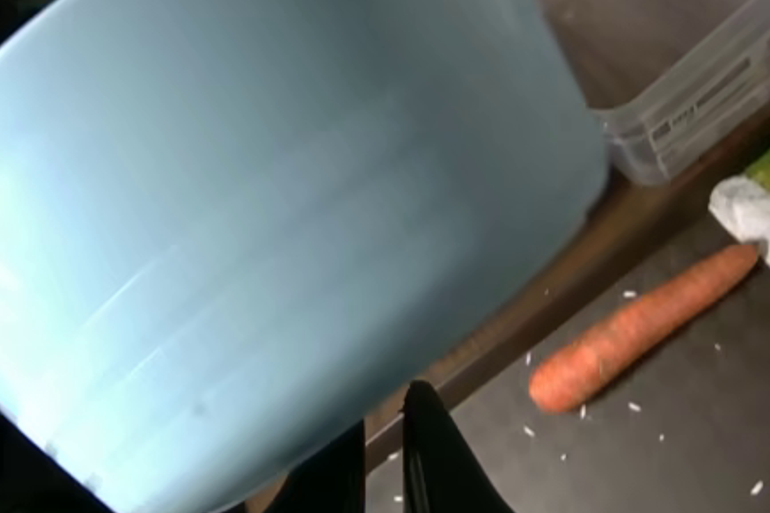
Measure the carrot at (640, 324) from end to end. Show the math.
Physical size ~ 13.4 cm
Edges: (535, 402), (751, 243)
Apparent size = sqrt((751 - 535)**2 + (402 - 243)**2) = 268 px
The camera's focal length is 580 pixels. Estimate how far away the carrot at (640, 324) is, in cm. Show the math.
Depth = focal length * physical size / apparent size = 580 * 13.4 / 268 = 29.0 cm
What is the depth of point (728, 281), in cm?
28.1
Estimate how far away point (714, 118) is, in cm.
29.6
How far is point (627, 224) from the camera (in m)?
0.333
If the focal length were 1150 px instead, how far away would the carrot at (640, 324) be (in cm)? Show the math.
Depth = focal length * physical size / apparent size = 1150 * 13.4 / 268 = 57.5 cm
